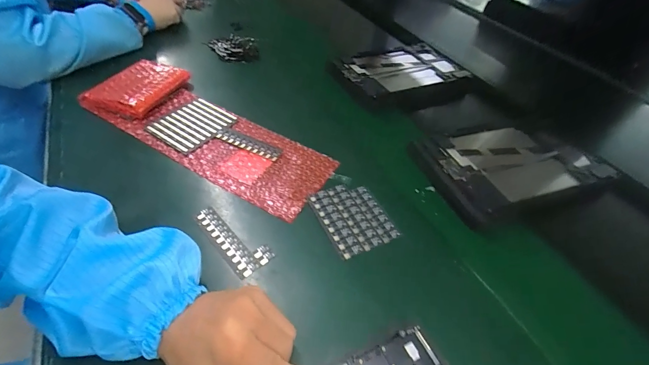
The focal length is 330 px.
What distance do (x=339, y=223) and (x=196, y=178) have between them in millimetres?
185

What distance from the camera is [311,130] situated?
77.0 cm

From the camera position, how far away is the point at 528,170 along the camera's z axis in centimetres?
44.6

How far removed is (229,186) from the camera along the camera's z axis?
1.320 feet

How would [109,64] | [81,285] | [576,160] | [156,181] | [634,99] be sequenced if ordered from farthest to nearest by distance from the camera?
[634,99] > [109,64] > [576,160] > [156,181] > [81,285]

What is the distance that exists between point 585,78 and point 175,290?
1.006 metres

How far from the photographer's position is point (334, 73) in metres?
0.571

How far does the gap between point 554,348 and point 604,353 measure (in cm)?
4.2

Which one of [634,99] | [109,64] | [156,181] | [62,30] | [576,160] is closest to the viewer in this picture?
[156,181]

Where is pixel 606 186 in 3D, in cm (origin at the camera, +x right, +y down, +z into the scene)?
(38.6, 0.5, 45.3)

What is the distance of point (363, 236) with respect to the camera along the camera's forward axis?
1.201 ft

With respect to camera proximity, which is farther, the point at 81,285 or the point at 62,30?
the point at 62,30

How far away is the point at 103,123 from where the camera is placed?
0.469m

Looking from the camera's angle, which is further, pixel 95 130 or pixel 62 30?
pixel 62 30

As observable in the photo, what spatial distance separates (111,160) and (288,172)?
22.6cm

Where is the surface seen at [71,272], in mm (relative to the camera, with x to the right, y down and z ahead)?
(-184, 66, 241)

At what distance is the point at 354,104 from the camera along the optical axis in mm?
632

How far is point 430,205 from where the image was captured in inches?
16.37

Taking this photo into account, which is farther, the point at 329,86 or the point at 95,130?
the point at 329,86

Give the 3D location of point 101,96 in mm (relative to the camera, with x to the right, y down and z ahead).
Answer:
(-320, -123, 475)

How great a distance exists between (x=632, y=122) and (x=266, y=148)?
3.238 ft

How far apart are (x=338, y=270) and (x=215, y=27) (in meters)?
0.663

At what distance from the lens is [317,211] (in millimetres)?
382
